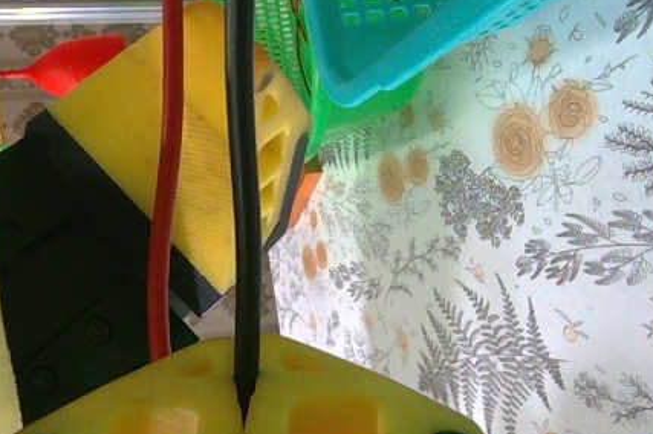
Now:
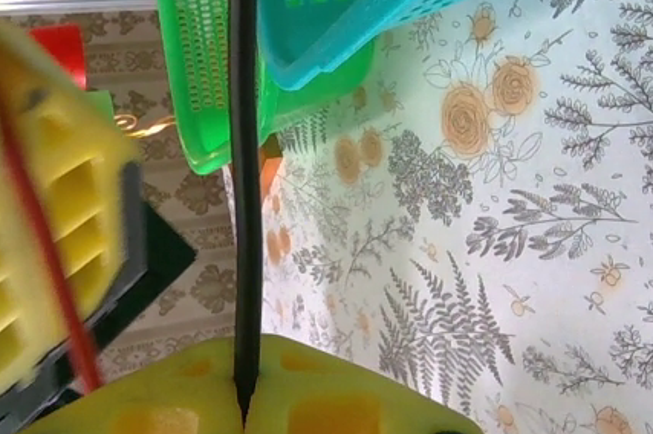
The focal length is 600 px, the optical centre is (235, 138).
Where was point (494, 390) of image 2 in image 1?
[542, 416]
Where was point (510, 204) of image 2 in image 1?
[564, 227]
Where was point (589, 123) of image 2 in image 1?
[652, 148]
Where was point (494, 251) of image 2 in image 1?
[546, 274]
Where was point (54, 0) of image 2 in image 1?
[96, 10]
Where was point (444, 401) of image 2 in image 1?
[486, 423]
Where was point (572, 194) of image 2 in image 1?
[632, 220]
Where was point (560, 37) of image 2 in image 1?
[623, 62]
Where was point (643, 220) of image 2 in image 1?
out of view
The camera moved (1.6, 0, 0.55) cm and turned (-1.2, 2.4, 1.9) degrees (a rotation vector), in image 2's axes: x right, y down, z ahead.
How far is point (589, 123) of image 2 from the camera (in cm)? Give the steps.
In image 1: (652, 148)
Lens distortion: too large to triangulate
Estimated depth: about 25.7 cm
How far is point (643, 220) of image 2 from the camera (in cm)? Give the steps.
In image 1: out of view, so can't triangulate
Estimated depth: about 23.8 cm
